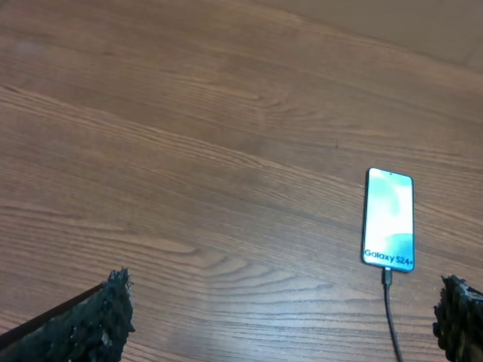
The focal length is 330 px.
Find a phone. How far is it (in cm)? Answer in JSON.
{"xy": [389, 232], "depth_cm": 47.5}
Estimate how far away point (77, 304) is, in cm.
7.5
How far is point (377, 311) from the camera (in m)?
0.425
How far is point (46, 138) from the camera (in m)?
0.458
